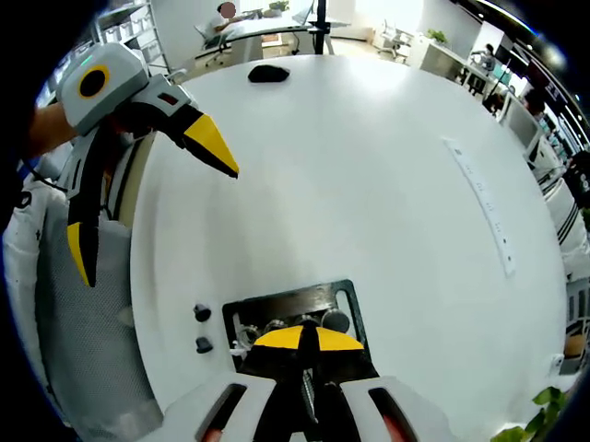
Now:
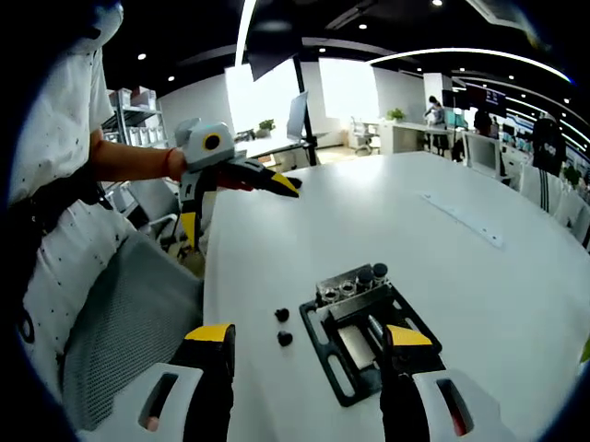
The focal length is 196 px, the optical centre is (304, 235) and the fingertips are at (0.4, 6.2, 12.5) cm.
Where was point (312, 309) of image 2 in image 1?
[238, 313]
